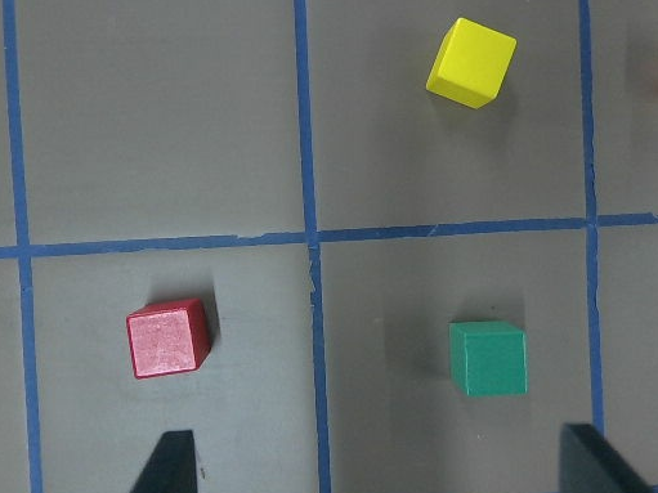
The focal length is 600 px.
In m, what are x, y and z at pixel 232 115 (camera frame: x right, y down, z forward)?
(-0.081, -0.110, 0.497)

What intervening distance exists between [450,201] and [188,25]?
0.265 m

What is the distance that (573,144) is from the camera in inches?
20.19

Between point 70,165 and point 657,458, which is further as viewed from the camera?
point 657,458

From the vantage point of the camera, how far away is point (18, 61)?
48.6 cm

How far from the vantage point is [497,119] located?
1.668 feet

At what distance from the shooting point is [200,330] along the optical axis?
18.83 inches

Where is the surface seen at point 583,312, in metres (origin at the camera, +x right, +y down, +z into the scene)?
(0.221, 0.057, 0.520)

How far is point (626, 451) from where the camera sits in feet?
1.733

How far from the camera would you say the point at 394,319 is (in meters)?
0.512

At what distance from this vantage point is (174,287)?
50.2cm

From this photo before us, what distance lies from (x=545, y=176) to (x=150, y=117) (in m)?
0.339

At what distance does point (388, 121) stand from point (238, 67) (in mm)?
134

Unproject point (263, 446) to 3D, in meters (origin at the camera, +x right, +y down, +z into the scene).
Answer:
(-0.056, 0.169, 0.512)

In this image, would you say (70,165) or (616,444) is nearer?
(70,165)

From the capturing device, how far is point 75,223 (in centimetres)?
49.5

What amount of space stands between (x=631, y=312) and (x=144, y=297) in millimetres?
418

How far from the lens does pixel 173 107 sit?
0.494m

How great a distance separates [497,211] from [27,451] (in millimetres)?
444

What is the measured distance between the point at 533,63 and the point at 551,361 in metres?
0.257
